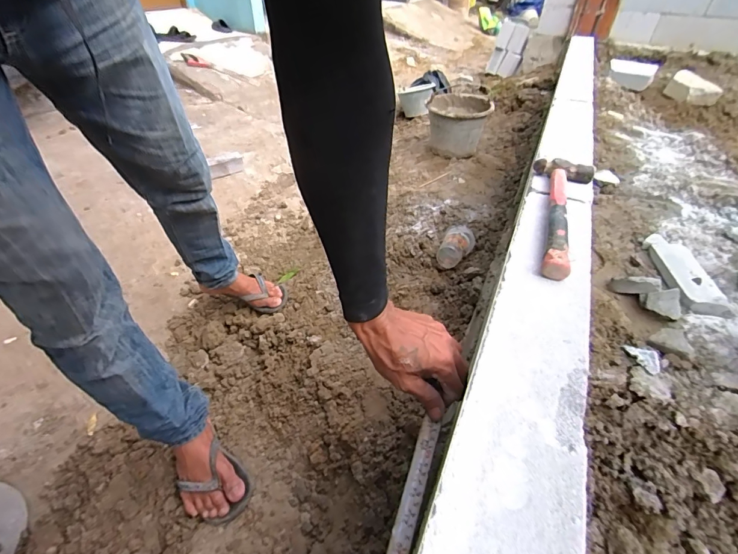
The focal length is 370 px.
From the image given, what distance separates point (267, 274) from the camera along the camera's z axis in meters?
1.24

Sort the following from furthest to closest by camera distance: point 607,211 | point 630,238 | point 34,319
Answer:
point 607,211 > point 630,238 > point 34,319

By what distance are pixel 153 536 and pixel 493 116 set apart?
6.713 feet

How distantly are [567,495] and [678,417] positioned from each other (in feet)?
1.53

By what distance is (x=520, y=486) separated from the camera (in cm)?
26.8

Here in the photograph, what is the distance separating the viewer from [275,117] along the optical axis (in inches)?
84.07

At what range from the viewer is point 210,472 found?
678 mm

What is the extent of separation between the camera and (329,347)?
33.44 inches

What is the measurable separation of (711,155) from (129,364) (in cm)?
166.6

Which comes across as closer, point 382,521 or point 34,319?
point 34,319

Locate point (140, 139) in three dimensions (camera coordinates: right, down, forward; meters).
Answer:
(-0.347, -0.209, 0.563)

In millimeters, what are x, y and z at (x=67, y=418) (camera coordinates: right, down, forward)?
(-709, 333, 871)

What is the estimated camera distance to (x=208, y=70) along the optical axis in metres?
2.12

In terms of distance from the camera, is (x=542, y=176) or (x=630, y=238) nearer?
(x=542, y=176)

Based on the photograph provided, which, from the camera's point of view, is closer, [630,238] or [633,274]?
[633,274]

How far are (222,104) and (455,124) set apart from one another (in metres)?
1.33

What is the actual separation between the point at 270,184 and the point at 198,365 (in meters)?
0.89

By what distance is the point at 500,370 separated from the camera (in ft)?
1.12

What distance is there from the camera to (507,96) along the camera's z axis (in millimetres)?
2079

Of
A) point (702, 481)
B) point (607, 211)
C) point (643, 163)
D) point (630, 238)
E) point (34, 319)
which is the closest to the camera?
point (34, 319)

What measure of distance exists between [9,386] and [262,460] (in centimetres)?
70.0

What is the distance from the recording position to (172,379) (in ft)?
2.20

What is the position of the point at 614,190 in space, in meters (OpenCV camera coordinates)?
(0.699, -0.246, 1.057)
